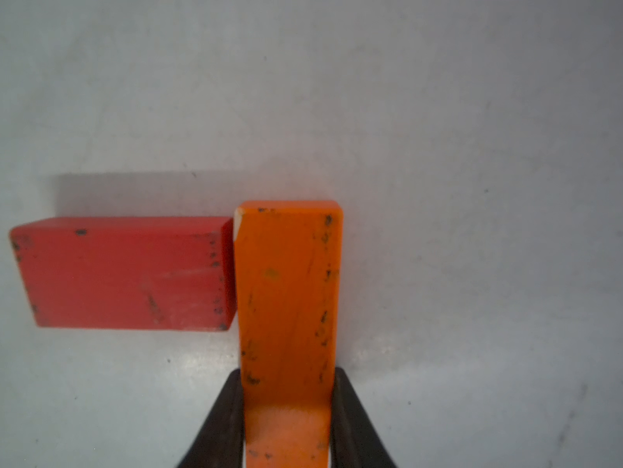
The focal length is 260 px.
(1) Say the depth of pixel <352, 295>.
Solution: Approximately 8.9cm.
(2) Where along the depth axis is the long orange block at <287, 284>, counting from the camera?
Solution: It's about 7.1cm away.
(3) What is the depth value of pixel <538, 169>?
Solution: 8.1cm from the camera.
(4) Taking 4.1cm as the threshold, is the short red block at <122, 271> beyond it from the camera?
Solution: Yes
(5) By how much does the camera's distance to pixel <19, 429> exceed its distance to pixel <181, 271>?
Solution: Around 2.9cm, I think.
